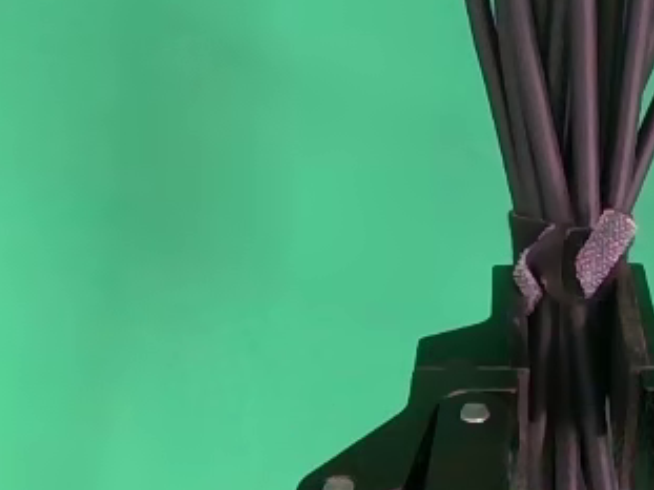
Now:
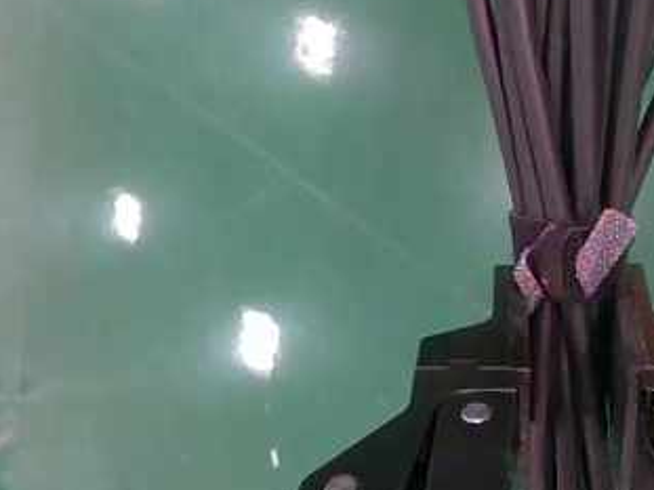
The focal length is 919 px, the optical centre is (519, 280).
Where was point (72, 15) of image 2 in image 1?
out of view
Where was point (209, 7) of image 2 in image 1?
out of view
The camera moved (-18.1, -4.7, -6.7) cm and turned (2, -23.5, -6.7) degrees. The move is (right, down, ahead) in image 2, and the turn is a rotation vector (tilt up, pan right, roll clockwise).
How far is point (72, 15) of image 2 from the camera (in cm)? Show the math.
Match in image 1: out of view, so can't triangulate
Depth by eye ≈ 92.5 cm
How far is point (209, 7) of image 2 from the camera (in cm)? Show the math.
Match in image 1: out of view, so can't triangulate
Depth by eye ≈ 74.7 cm
